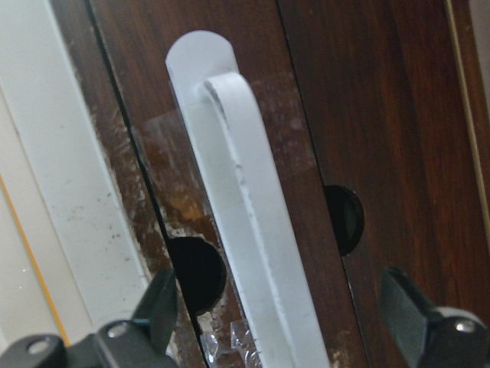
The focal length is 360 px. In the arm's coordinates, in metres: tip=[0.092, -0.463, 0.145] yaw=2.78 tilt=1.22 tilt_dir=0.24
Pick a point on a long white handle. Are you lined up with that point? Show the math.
Long white handle: at (220, 111)
Where the gripper would land if lowered vertically: (276, 269)
Error right in the picture ≈ -0.028 m
Error up in the picture ≈ 0.069 m
Picture right, in the arm's axes = (cos(yaw), sin(yaw)) = (cos(2.78), sin(2.78)) = (-0.935, 0.354)
Picture up, in the arm's axes = (-sin(yaw), cos(yaw)) = (-0.354, -0.935)
Move = error right · picture right + error up · picture up = -0.028 · (-0.935, 0.354) + 0.069 · (-0.354, -0.935) = (0.002, -0.074) m
Target = tip + move = (0.092, -0.463) + (0.002, -0.074) = (0.094, -0.537) m
Distance to move = √(0.002² + (-0.074)²) = 0.074 m
Lined up (within 0.02 m)? 0.074 ≥ 0.02, so no
